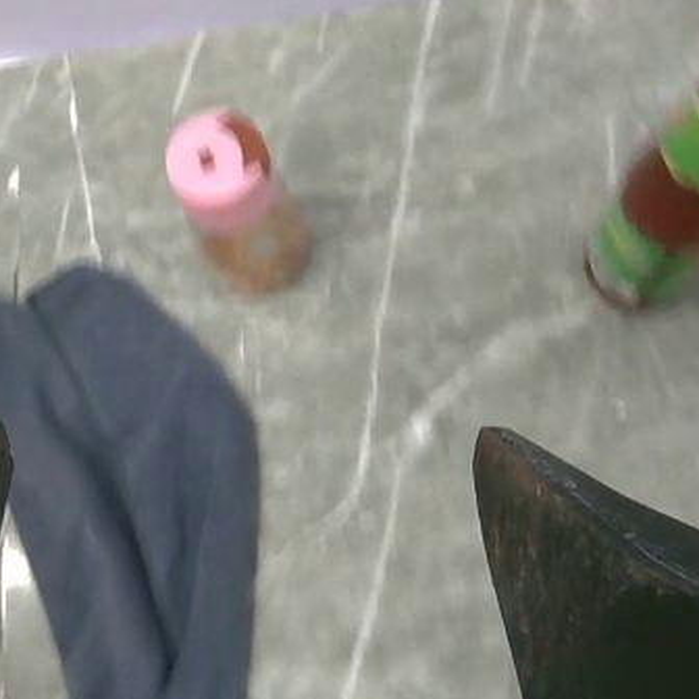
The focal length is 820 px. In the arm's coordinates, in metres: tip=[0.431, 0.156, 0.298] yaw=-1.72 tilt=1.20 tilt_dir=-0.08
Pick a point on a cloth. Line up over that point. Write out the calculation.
Cloth: at (132, 431)
Where the gripper would land: (362, 550)
Offset right in the picture ≈ -0.121 m
Offset up in the picture ≈ 0.062 m
Picture right, in the arm's axes = (cos(yaw), sin(yaw)) = (cos(-1.72), sin(-1.72)) = (-0.149, -0.989)
Picture up, in the arm's axes = (-sin(yaw), cos(yaw)) = (0.989, -0.149)
Move = offset right × picture right + offset up × picture up = -0.121 × (-0.149, -0.989) + 0.062 × (0.989, -0.149) = (0.079, 0.110) m
Goal = tip + move = (0.431, 0.156) + (0.079, 0.110) = (0.510, 0.266) m
Length of the move = √(0.079² + 0.110²) = 0.135 m
Lined up to begin with (within 0.02 m)? 0.135 ≥ 0.02, so no
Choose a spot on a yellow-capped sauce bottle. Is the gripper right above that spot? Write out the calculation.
Yellow-capped sauce bottle: at (691, 186)
Where the gripper would land: (362, 550)
Offset right in the picture ≈ 0.141 m
Offset up in the picture ≈ 0.127 m
Picture right, in the arm's axes = (cos(yaw), sin(yaw)) = (cos(-1.72), sin(-1.72)) = (-0.149, -0.989)
Picture up, in the arm's axes = (-sin(yaw), cos(yaw)) = (0.989, -0.149)
Move = offset right × picture right + offset up × picture up = 0.141 × (-0.149, -0.989) + 0.127 × (0.989, -0.149) = (0.105, -0.158) m
Goal = tip + move = (0.431, 0.156) + (0.105, -0.158) = (0.536, -0.002) m
Length of the move = √(0.105² + (-0.158)²) = 0.190 m
Lined up (within 0.02 m)? 0.190 ≥ 0.02, so no
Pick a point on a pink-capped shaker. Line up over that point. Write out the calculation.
Pink-capped shaker: at (242, 213)
Where the gripper would land: (362, 550)
Offset right in the picture ≈ -0.044 m
Offset up in the picture ≈ 0.147 m
Picture right, in the arm's axes = (cos(yaw), sin(yaw)) = (cos(-1.72), sin(-1.72)) = (-0.149, -0.989)
Picture up, in the arm's axes = (-sin(yaw), cos(yaw)) = (0.989, -0.149)
Move = offset right × picture right + offset up × picture up = -0.044 × (-0.149, -0.989) + 0.147 × (0.989, -0.149) = (0.152, 0.022) m
Goal = tip + move = (0.431, 0.156) + (0.152, 0.022) = (0.583, 0.178) m
Length of the move = √(0.152² + 0.022²) = 0.154 m
Lined up to begin with (within 0.02 m)? 0.154 ≥ 0.02, so no
